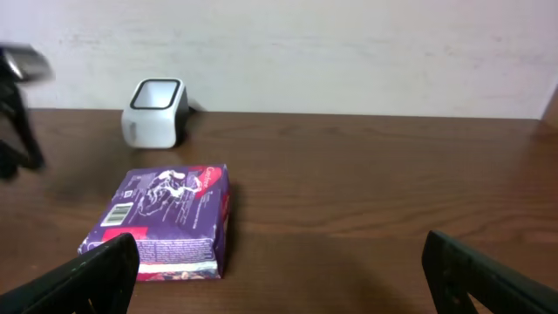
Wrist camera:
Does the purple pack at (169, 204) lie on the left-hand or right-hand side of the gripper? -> left
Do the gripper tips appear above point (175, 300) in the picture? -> yes
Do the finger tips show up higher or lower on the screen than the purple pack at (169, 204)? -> lower
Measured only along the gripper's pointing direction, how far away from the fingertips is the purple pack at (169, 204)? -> approximately 15.0 cm
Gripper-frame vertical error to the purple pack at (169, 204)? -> down 8.1 cm
